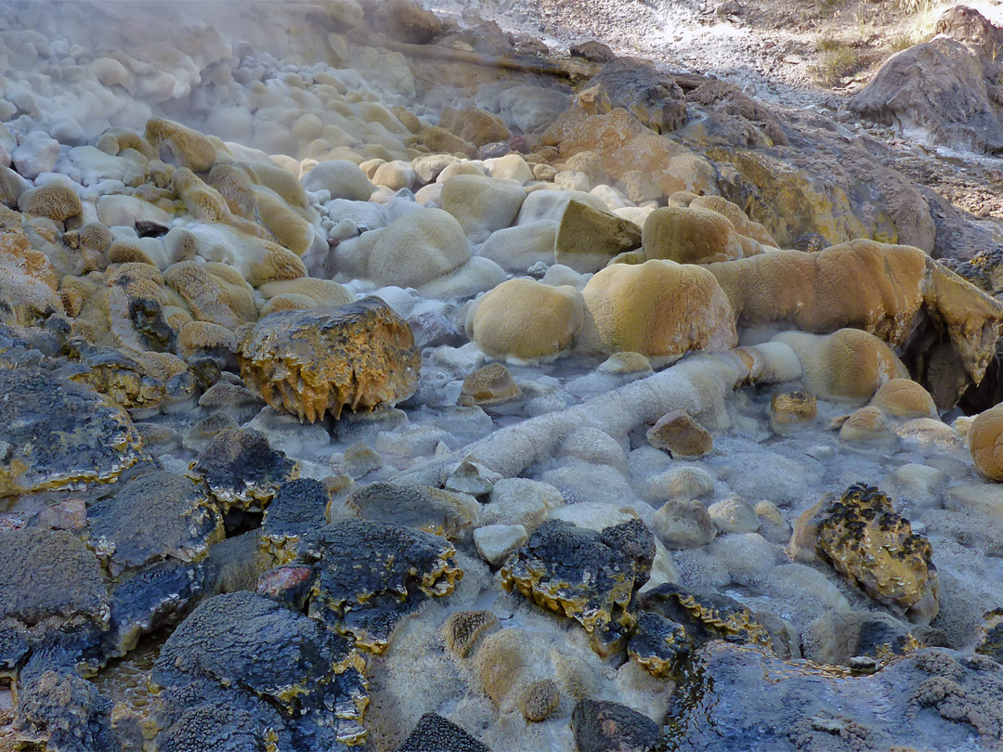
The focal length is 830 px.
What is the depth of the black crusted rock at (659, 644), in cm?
164.4
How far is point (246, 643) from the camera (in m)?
1.533
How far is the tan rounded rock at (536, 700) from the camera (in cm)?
152.0
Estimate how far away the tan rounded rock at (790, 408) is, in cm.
316.6
